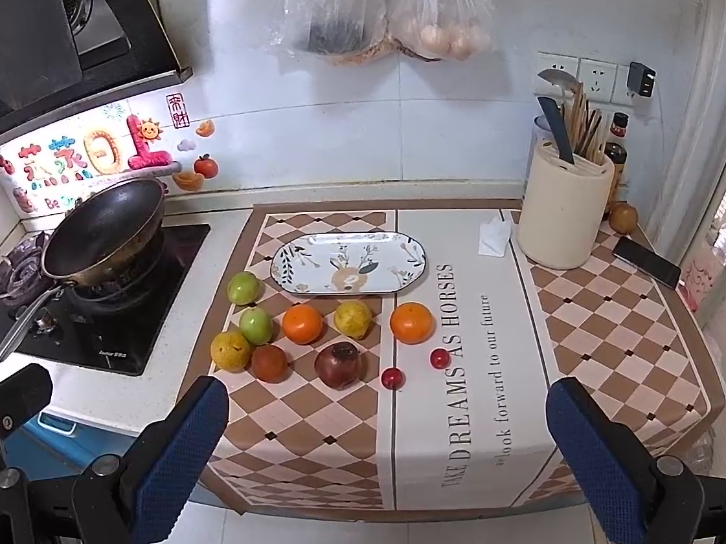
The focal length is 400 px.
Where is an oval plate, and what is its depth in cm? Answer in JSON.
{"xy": [386, 261], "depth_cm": 73.1}
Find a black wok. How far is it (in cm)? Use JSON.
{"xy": [98, 238], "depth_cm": 72.6}
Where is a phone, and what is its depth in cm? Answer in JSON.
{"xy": [627, 250], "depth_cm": 72.3}
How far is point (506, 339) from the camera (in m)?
0.601
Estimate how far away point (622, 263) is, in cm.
70.6
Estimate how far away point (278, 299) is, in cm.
68.5
